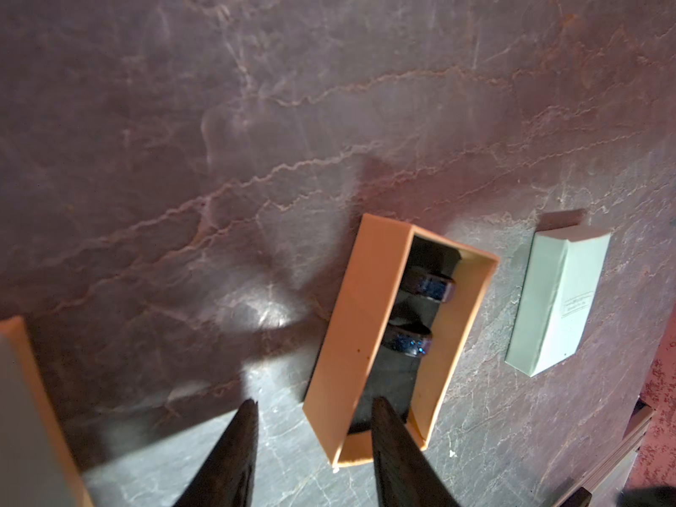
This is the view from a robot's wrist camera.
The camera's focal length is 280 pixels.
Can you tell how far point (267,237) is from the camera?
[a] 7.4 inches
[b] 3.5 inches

b

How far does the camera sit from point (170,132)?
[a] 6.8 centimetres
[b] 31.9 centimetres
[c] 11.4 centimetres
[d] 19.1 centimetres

a

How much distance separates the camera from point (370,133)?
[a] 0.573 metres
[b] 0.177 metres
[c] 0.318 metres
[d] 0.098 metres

d

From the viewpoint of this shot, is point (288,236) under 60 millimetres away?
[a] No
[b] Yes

a

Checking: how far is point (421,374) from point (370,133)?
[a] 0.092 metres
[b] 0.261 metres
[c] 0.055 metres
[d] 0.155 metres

a

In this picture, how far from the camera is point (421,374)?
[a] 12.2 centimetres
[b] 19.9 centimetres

a

